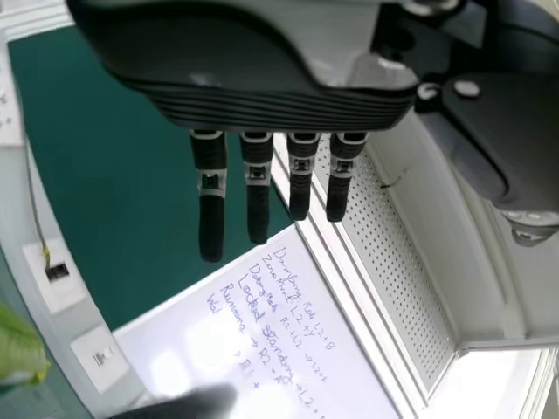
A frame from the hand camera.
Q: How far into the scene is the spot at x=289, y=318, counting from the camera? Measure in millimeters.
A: That's 655 mm.
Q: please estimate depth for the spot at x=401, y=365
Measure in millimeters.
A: That's 795 mm.
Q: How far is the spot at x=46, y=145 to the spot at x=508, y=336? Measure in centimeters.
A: About 125.3 cm apart.
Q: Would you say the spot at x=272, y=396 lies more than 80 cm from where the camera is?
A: No.
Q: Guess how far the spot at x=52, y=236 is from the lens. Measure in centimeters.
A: 41.2 cm, roughly.
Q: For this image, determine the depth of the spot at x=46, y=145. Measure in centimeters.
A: About 45.3 cm.
